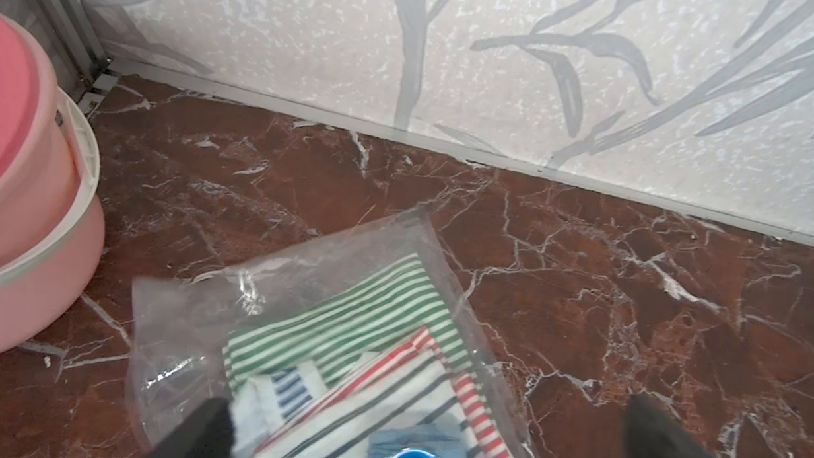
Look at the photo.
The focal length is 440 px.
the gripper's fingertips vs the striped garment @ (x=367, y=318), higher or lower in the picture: lower
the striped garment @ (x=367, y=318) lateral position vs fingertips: 5.1 centimeters to the left
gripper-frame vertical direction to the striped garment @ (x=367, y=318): down
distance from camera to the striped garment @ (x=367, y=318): 40.8 centimeters
